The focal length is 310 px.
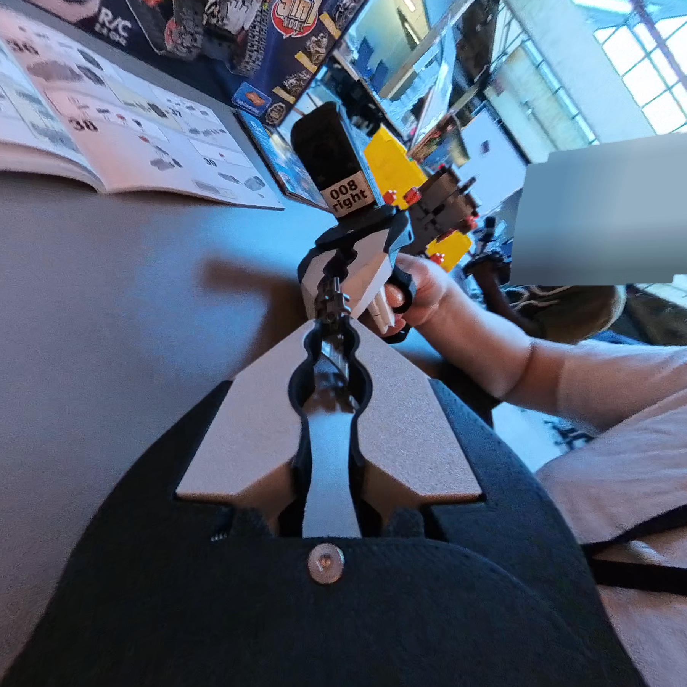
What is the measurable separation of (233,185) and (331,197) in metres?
0.087

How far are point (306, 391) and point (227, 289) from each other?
12.5 centimetres

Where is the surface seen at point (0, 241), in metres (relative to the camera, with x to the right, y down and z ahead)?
(-0.135, -0.040, 0.118)

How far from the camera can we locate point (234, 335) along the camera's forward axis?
0.183 m

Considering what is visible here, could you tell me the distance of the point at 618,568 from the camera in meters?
0.226

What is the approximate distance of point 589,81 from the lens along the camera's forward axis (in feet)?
14.555

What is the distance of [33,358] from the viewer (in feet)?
0.350

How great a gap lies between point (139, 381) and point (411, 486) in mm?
121

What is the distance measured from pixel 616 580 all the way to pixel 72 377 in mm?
356

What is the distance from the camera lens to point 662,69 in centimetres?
443.3

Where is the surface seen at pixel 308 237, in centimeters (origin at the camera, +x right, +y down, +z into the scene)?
(-3.9, -11.5, 33.4)

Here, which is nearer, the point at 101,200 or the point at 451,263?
the point at 101,200

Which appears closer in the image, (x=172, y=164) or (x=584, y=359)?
(x=172, y=164)

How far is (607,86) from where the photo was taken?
172.97 inches

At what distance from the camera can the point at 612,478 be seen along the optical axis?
29.1 cm

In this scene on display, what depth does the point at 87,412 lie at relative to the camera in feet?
0.361

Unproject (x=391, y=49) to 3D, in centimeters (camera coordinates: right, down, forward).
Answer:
(74.1, -459.3, 491.7)

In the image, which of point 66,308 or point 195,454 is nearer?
point 195,454

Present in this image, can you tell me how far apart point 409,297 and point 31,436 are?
0.207 m

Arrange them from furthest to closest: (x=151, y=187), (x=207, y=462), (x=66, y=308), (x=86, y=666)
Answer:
(x=151, y=187), (x=66, y=308), (x=207, y=462), (x=86, y=666)

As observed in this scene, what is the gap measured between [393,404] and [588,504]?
1.042 ft

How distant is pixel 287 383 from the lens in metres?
0.093

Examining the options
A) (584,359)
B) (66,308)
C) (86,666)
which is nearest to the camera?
(86,666)
